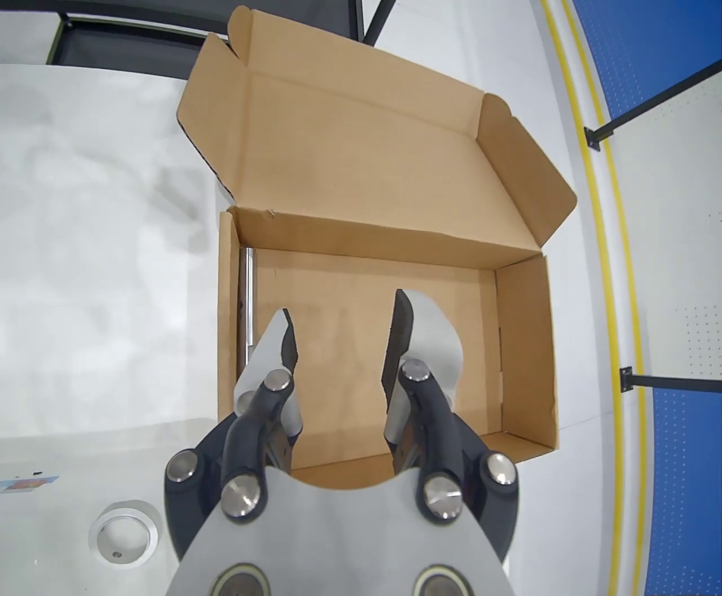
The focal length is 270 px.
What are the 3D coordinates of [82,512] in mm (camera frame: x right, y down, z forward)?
(-201, 151, 192)

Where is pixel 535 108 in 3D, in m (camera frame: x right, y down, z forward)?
(1.110, -1.203, 1.454)

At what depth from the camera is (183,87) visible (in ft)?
0.80

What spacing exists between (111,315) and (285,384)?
0.21 meters

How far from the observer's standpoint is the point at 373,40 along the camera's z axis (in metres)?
0.48

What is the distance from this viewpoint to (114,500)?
0.20m

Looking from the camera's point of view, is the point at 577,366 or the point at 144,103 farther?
the point at 577,366

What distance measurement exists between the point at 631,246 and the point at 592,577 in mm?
1817

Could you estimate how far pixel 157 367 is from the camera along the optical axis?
21.8cm

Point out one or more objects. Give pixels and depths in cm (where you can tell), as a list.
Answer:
- metal ring [123,535]
- metal rod [245,305]: 23.5 cm

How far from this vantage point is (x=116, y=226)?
217 mm

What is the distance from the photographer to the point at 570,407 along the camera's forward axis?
1.28 metres

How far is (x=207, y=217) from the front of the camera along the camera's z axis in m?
0.24

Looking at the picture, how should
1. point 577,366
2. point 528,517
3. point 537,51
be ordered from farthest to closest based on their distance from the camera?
1. point 537,51
2. point 577,366
3. point 528,517

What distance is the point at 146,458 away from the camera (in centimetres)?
21.0

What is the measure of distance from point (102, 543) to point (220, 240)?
24.4 centimetres

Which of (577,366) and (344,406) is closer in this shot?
(344,406)

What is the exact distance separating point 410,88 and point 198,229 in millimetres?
315
